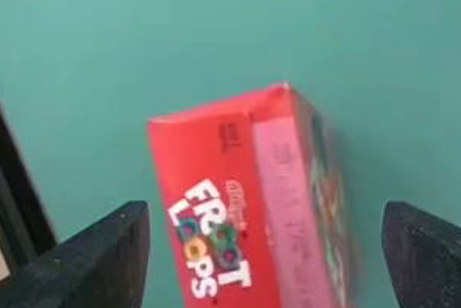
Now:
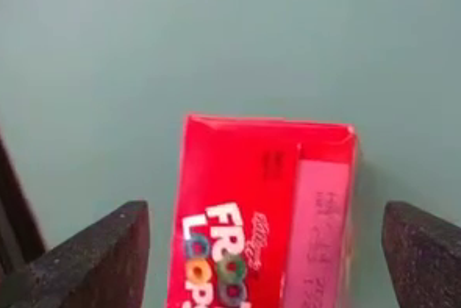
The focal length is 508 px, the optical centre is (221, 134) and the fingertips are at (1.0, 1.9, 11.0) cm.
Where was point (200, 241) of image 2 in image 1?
[189, 223]
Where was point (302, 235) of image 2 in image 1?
[272, 186]
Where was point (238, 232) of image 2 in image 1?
[217, 203]
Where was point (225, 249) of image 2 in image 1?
[211, 221]
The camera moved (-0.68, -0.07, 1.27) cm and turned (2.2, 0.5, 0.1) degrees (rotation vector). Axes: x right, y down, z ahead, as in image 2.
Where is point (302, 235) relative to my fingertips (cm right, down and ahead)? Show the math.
In image 1: (272, 186)
Lens distortion: small
Corrected for the turn = (272, 186) rotated by (-2.2, -0.5, -0.1) degrees = (268, 206)
Disparity in x = 268 - 302 = -34 px
Pixels from centre = 268 - 221 = 47 px
Depth = (focal length * move right - pixels from centre * move ahead) / disparity = (508 * (-0.68) - 47 * 1.27) / (-34) = (-345.44 - 59.69) / (-34) = -405.13 / (-34) = 11.9 cm
Right of the camera = (x - centre x) * depth / focal length = (302 - 221) * 11.9 / 508 = 1.9 cm
Down from the camera = (y - centre y) * depth / focal length = (235 - 134) * 11.9 / 508 = 2.4 cm
Offset = (right, down, depth) - fingertips = (1.9, 2.4, 11.9) - (1.0, 1.9, 11.0) = (0.9, 0.5, 0.9) cm
Would closing now pinch that exact spot? maybe
